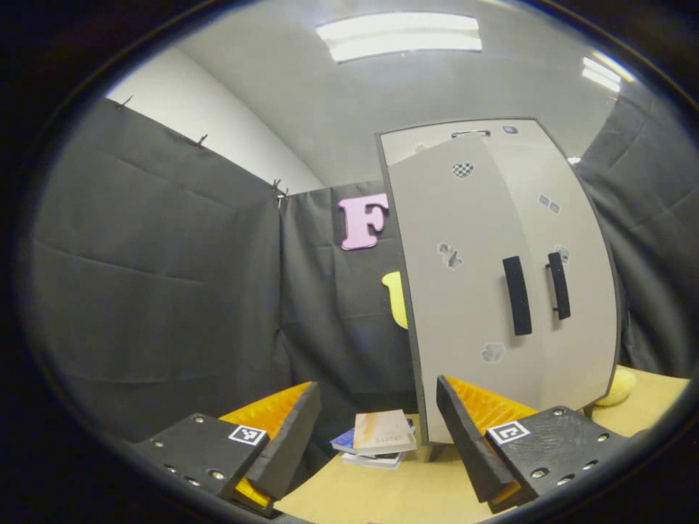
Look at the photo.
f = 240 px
**Tell me the distance from the viewpoint to the spot at pixel 348,399.**
880 millimetres

**Okay, the spot at pixel 311,233 versus the spot at pixel 445,125: which one's closer to the camera?**
the spot at pixel 445,125

**How far back from the lens is the spot at pixel 371,223?**
1155 millimetres

**How far into the scene is the spot at pixel 528,209, counting from the camera?**
495 millimetres

**Depth reading at the spot at pixel 389,316?**
955 millimetres

**Please report the distance between the lens and the spot at pixel 378,324.**
955 millimetres

**What's the 3D distance the spot at pixel 528,209 to the spot at pixel 445,125?**
476 millimetres

